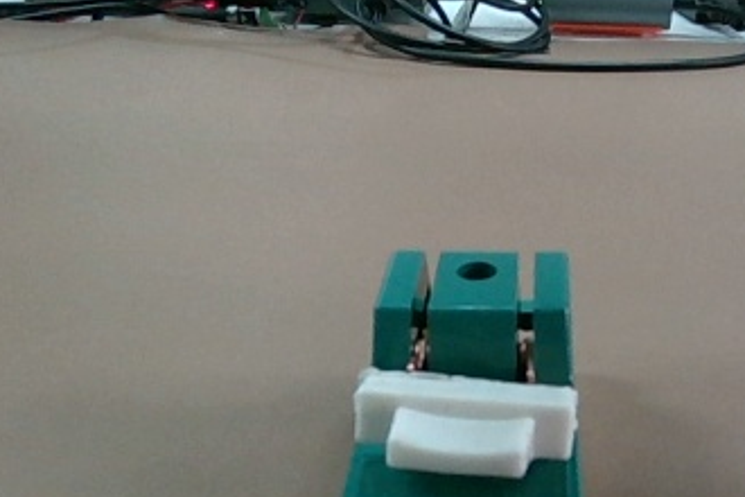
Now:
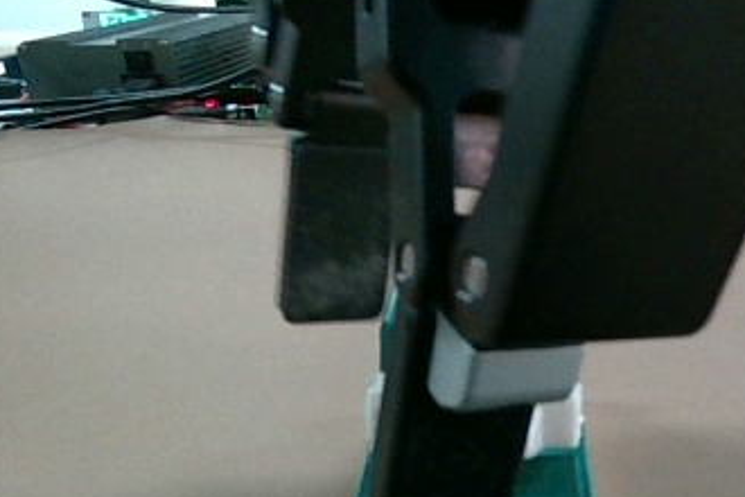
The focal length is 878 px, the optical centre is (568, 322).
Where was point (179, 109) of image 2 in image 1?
[177, 8]
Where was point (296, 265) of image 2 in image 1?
moved
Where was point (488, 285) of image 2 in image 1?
moved
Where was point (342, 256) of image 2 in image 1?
moved
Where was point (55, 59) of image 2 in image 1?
out of view
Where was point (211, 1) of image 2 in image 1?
out of view
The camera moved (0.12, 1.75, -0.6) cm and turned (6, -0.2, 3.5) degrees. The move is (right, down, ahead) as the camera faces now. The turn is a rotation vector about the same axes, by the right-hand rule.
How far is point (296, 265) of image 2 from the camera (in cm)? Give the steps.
In image 1: it moved, so can't triangulate
Estimated depth ~ 18.7 cm
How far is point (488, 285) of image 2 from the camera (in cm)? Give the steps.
In image 1: it moved, so can't triangulate
Estimated depth ~ 10.6 cm
